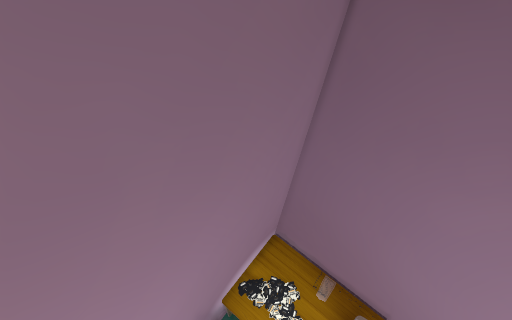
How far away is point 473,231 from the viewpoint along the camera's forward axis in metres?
0.742

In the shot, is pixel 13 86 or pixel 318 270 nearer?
pixel 13 86

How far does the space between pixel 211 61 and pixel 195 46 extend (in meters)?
0.036

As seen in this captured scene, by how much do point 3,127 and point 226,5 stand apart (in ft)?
0.715

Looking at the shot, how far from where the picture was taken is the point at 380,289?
51.81 inches

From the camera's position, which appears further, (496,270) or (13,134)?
(496,270)

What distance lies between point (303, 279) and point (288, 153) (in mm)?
984

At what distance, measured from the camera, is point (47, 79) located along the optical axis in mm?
190

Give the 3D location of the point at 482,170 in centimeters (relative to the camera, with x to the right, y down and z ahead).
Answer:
(49.3, 2.3, 61.6)

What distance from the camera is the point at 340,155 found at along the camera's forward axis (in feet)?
2.887

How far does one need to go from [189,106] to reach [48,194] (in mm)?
163

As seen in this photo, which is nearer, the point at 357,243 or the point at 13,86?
the point at 13,86

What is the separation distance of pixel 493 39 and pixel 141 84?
1.779 feet

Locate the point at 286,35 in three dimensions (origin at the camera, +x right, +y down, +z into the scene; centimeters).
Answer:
(4.6, -18.8, 42.8)

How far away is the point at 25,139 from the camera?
0.201 meters

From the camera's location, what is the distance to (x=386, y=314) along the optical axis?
1.462 metres

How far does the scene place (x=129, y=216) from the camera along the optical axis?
14.21 inches

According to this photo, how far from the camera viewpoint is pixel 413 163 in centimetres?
72.1

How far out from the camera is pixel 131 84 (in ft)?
0.814

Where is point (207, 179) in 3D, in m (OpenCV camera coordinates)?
(-0.084, 0.034, 0.490)

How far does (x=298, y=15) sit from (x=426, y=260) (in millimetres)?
918

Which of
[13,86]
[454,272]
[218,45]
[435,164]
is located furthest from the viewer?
[454,272]

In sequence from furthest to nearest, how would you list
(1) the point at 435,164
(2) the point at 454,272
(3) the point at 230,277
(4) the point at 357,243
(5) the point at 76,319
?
(3) the point at 230,277 > (4) the point at 357,243 > (2) the point at 454,272 > (1) the point at 435,164 > (5) the point at 76,319
